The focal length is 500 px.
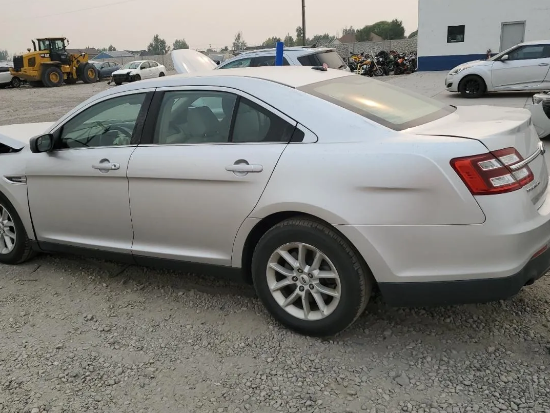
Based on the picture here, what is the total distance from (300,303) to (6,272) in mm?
2702

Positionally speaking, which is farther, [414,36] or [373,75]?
[414,36]

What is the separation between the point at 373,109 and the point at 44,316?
2.65 m

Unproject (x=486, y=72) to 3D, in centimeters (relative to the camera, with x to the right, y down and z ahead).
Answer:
(567, -360, 1361)

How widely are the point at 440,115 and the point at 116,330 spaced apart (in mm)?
2518

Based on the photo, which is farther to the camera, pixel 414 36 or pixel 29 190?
pixel 414 36

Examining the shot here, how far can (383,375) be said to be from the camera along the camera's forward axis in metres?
2.74

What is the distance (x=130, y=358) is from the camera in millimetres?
2998

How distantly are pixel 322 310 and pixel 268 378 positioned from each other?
49cm

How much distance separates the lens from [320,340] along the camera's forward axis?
305 cm

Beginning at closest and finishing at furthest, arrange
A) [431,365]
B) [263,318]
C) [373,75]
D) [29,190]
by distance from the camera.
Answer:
[431,365] → [263,318] → [29,190] → [373,75]

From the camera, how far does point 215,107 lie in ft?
10.7

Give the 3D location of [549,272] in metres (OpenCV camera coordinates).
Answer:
(1.98, 0.47, 3.71)

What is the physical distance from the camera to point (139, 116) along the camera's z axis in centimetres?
353

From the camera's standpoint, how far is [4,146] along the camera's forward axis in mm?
4404

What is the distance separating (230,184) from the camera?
9.95 feet

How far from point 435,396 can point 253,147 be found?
5.42 feet

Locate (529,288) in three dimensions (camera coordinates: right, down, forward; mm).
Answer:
(1739, 559, 3507)

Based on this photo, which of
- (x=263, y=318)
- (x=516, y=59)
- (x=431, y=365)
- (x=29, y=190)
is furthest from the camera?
(x=516, y=59)

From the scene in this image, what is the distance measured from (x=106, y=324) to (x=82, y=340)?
0.70 feet

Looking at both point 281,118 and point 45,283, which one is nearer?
point 281,118

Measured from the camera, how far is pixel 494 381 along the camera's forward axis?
2.62 meters

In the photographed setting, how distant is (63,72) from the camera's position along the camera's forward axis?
29.7 meters
